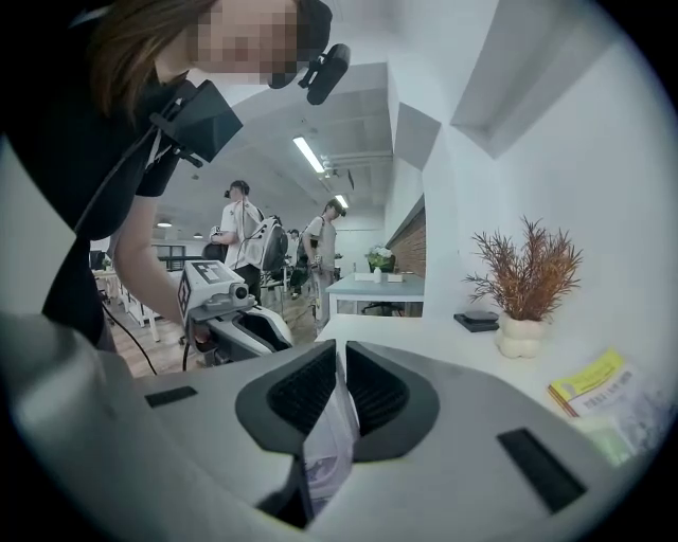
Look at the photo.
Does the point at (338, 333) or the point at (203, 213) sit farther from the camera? point at (203, 213)
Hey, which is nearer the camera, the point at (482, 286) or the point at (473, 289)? point at (482, 286)
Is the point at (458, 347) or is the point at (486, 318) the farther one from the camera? point at (486, 318)
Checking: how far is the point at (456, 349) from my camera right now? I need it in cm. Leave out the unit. 28.2
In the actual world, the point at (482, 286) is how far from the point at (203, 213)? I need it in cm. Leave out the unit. 572.2
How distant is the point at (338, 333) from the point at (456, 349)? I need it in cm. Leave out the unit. 28.2
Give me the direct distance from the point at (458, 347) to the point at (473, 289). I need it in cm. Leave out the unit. 25.4
